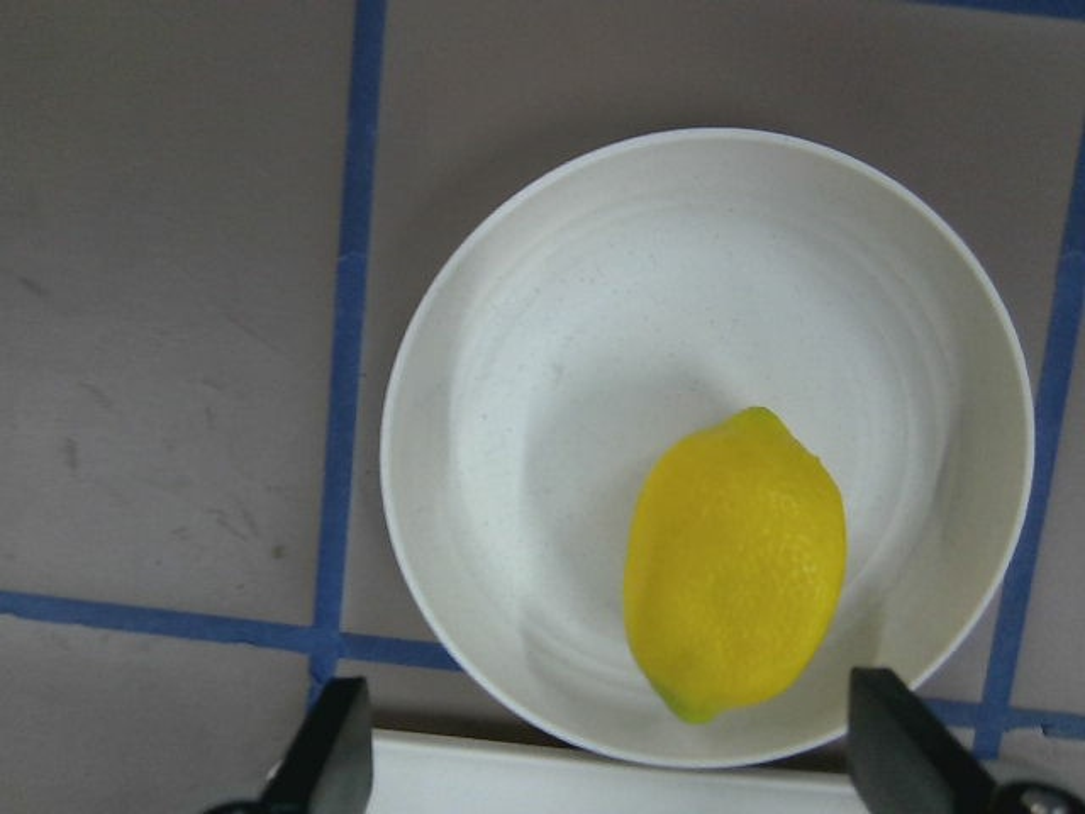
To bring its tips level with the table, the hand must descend 112mm.
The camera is 262mm above the table.
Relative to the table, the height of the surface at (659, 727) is 17mm.
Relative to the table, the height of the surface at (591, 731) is 23mm.
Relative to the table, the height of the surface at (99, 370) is 0mm.
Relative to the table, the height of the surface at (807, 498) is 55mm.
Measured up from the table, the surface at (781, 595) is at 61mm.
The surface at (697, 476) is 45mm above the table.
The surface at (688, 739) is 20mm above the table.
